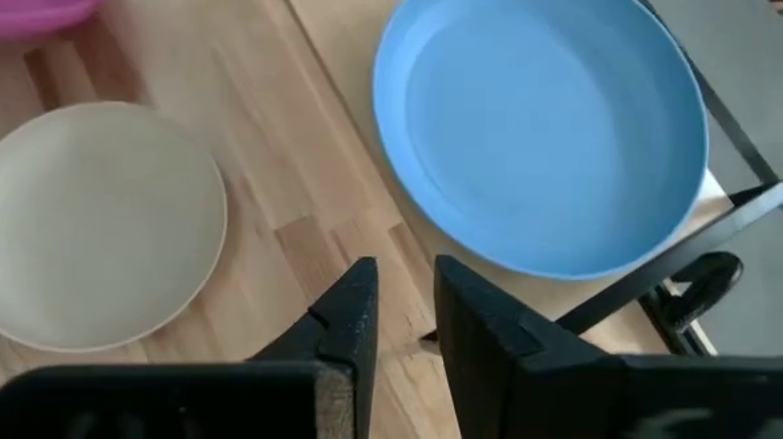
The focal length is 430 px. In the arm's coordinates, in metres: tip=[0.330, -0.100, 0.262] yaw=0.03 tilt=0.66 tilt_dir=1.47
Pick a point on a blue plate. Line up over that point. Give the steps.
Blue plate: at (539, 105)
Going straight down, the gripper lands at: (345, 312)
Offset right in the image ≈ 0.103 m
Offset up in the image ≈ 0.114 m
Image right, in the arm's axes = (cos(yaw), sin(yaw)) = (cos(0.03), sin(0.03)) = (1.000, 0.030)
Image up, in the arm's axes = (-sin(yaw), cos(yaw)) = (-0.030, 1.000)
Move = offset right * image right + offset up * image up = 0.103 * (1.000, 0.030) + 0.114 * (-0.030, 1.000) = (0.100, 0.117) m
Target = tip + move = (0.330, -0.100) + (0.100, 0.117) = (0.430, 0.017) m
Length of the move = sqrt(0.100^2 + 0.117^2) = 0.154 m
Lined up before moving (within 0.02 m)? 0.154 >= 0.02, so no
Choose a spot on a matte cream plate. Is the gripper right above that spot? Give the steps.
Matte cream plate: at (88, 222)
Going straight down, the gripper lands at: (345, 312)
Offset right in the image ≈ -0.219 m
Offset up in the image ≈ 0.070 m
Image right, in the arm's axes = (cos(yaw), sin(yaw)) = (cos(0.03), sin(0.03)) = (1.000, 0.030)
Image up, in the arm's axes = (-sin(yaw), cos(yaw)) = (-0.030, 1.000)
Move = offset right * image right + offset up * image up = -0.219 * (1.000, 0.030) + 0.070 * (-0.030, 1.000) = (-0.221, 0.063) m
Target = tip + move = (0.330, -0.100) + (-0.221, 0.063) = (0.109, -0.037) m
Length of the move = sqrt((-0.221)^2 + 0.063^2) = 0.230 m
Lined up (within 0.02 m)? 0.230 >= 0.02, so no
